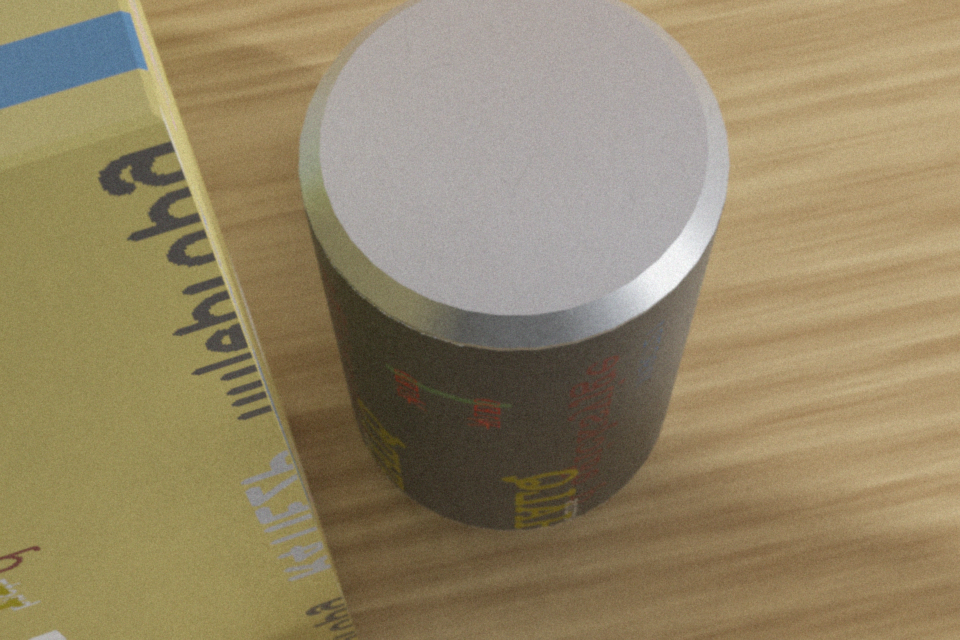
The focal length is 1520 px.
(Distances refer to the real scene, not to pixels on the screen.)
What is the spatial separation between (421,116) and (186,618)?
0.325 ft

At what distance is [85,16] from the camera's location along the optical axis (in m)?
0.14

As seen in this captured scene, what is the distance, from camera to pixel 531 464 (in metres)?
0.30

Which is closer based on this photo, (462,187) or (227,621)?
(462,187)

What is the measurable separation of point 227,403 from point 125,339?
0.03 meters

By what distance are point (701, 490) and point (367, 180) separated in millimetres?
131

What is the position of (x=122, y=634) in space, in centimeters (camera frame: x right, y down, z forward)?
(-6.3, 5.6, 26.8)

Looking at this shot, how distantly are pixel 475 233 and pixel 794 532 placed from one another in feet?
0.43

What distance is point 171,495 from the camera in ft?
0.72

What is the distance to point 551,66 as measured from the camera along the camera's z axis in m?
0.26

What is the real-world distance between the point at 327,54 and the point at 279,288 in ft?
0.23

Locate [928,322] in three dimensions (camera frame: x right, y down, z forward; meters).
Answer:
(0.107, 0.001, 0.363)

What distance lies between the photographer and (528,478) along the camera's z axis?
1.002 ft

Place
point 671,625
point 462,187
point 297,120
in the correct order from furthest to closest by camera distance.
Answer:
point 297,120
point 671,625
point 462,187

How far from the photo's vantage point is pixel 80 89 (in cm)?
13.9

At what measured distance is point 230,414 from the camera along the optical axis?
7.92 inches

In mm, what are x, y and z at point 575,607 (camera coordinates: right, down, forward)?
(21, 63, 336)

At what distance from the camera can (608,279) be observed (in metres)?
0.25

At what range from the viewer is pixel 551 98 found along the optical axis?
0.857ft

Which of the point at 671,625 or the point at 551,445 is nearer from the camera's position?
the point at 551,445

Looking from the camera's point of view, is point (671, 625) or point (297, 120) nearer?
point (671, 625)

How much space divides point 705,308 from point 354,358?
0.11 metres

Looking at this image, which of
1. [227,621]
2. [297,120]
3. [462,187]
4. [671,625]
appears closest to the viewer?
[462,187]
